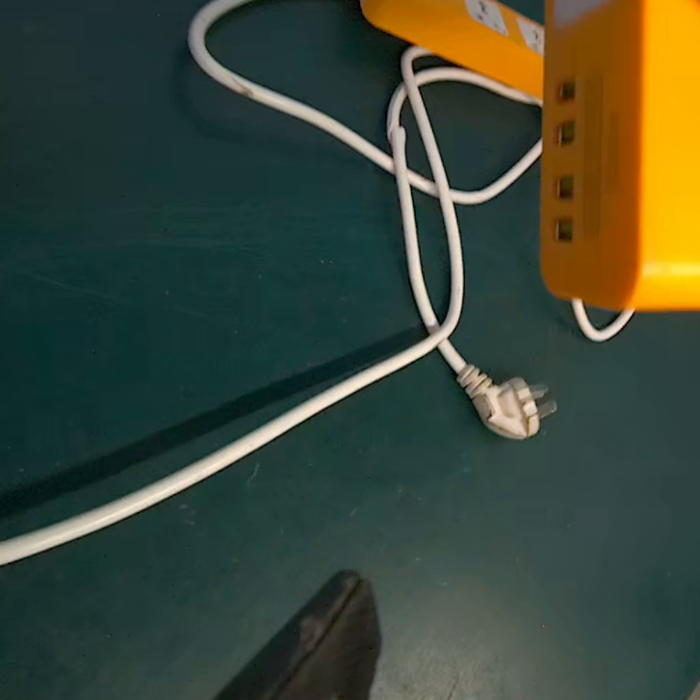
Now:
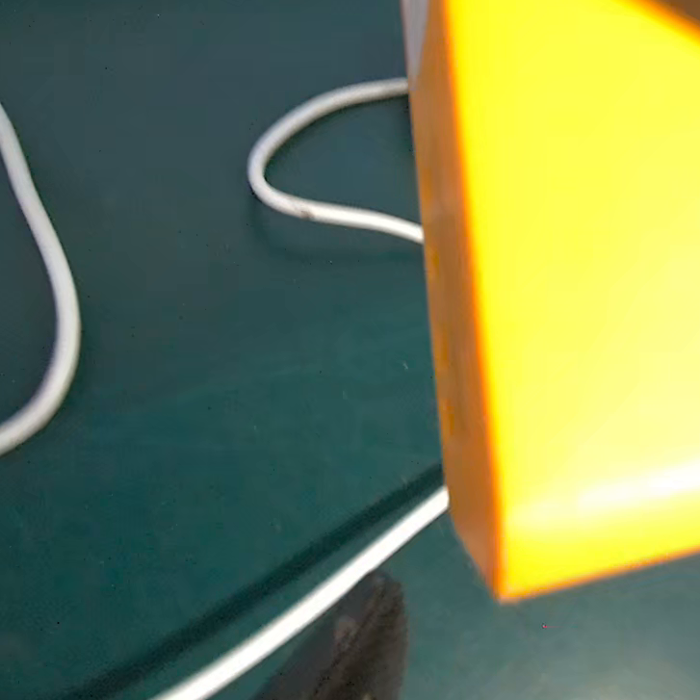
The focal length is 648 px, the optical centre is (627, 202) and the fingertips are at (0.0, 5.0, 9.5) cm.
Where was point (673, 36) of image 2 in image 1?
out of view
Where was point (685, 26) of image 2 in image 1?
out of view
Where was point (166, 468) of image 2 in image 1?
[69, 311]
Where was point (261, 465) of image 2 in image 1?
[168, 326]
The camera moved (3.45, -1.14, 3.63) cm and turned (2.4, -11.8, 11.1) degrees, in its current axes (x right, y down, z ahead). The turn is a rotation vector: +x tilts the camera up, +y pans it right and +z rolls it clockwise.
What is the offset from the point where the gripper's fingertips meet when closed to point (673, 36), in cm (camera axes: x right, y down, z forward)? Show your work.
Same point in image 1: out of view, so can't triangulate
Depth by eye: about 7.6 cm
Right of the camera = (x - centre x) * depth / focal length = (673 - 627) * 7.6 / 648 = 0.5 cm
Down from the camera = (y - centre y) * depth / focal length = (36 - 202) * 7.6 / 648 = -1.9 cm
From the fingertips = (right, down, depth) - fingertips = (0.5, -1.9, 7.6) - (0.0, 5.0, 9.5) = (0.5, -6.9, -1.9) cm
Would the fingertips close on that exact spot? no
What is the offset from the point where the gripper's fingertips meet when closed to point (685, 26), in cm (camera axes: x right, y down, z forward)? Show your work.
Same point in image 1: out of view, so can't triangulate
Depth by eye: about 7.7 cm
Right of the camera: about 0.7 cm
Down from the camera: about -1.9 cm
From the fingertips = (right, down, depth) - fingertips = (0.7, -1.9, 7.7) - (0.0, 5.0, 9.5) = (0.7, -6.9, -1.8) cm
Would the fingertips close on that exact spot? no
